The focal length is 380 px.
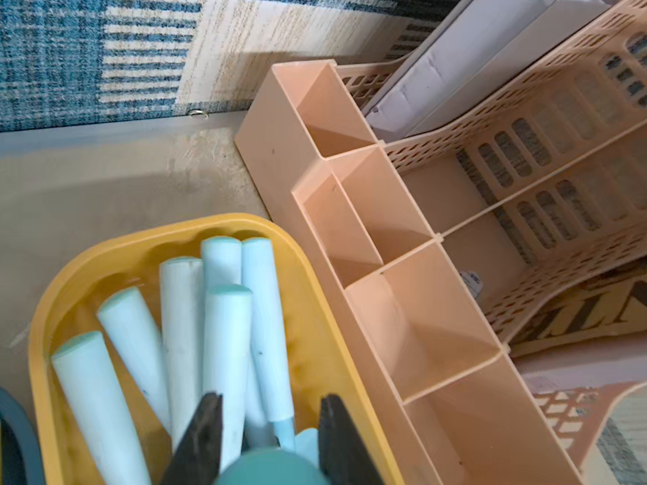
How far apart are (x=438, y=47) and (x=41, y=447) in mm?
336

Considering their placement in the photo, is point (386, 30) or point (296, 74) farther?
point (386, 30)

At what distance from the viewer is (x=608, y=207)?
43.1 centimetres

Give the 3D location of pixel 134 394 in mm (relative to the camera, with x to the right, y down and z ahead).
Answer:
(-113, 83, 223)

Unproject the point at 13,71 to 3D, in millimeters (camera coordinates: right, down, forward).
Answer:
(-209, -108, 221)

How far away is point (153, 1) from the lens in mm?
233

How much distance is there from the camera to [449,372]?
0.950 feet

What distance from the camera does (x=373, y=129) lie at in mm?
358

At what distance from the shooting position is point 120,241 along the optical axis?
0.652 ft

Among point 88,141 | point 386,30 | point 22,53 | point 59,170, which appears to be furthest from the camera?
point 386,30

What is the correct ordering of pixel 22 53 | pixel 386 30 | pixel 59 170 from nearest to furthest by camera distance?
pixel 22 53
pixel 59 170
pixel 386 30

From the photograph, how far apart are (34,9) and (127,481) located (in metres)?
0.254

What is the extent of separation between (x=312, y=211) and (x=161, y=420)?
0.577 ft

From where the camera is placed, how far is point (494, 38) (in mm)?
271

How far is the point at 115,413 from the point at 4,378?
0.071 metres

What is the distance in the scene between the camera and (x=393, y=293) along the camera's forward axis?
1.083 ft

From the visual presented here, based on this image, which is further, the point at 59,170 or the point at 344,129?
the point at 344,129

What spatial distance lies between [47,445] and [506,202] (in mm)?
490

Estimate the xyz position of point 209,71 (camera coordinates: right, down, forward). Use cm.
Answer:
(-10.2, -14.3, 31.4)

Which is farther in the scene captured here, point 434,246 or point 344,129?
point 344,129

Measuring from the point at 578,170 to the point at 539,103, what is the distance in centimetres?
7.8

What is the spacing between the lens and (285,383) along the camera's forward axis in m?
0.248

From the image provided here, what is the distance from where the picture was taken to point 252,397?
0.239 meters
